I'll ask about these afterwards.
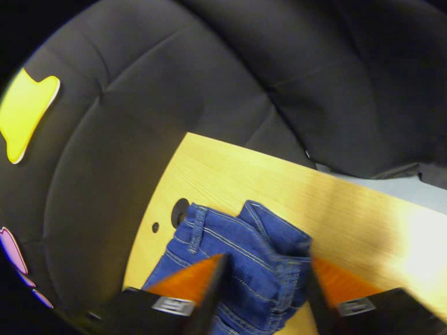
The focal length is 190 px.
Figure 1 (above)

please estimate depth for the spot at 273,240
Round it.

14 cm

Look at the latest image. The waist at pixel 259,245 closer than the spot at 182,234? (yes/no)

yes

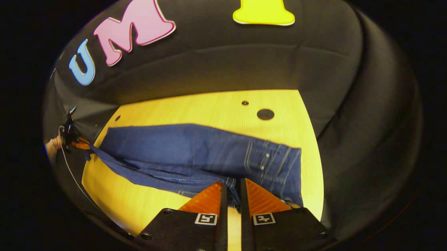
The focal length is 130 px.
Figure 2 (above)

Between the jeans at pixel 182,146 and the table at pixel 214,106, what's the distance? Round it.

20 cm

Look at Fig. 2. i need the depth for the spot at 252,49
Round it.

29 cm

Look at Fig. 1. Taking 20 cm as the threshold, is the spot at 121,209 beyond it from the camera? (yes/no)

yes

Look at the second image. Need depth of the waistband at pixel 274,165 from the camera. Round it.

25 cm

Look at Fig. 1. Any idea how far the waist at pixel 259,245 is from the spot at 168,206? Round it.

23 cm

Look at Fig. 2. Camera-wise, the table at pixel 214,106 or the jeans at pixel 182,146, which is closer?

the jeans

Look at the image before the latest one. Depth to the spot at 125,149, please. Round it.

32 cm

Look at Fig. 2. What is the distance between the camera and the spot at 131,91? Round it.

48 cm

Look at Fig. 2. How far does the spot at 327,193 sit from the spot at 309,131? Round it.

53 cm

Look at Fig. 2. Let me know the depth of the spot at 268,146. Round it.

29 cm

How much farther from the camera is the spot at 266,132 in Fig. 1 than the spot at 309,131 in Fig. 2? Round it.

22 cm

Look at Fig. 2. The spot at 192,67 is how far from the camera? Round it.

36 cm

